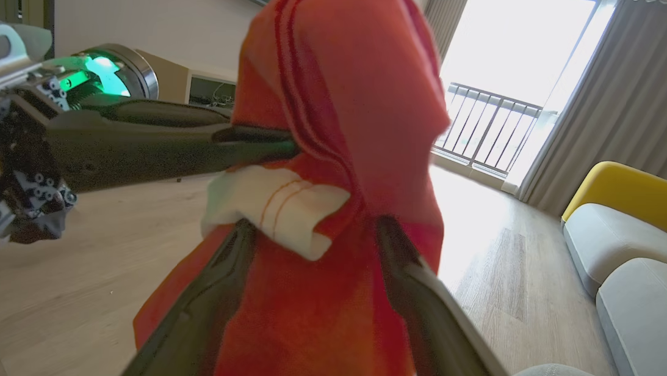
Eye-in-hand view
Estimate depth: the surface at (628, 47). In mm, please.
Around 2824 mm
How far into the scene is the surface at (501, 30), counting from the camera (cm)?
Around 338.6 cm
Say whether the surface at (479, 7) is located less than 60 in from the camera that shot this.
No
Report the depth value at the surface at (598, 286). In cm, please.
Around 151.0 cm
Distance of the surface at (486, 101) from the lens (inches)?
Around 140.5 in
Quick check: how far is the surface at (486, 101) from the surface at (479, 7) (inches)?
Around 42.2 in
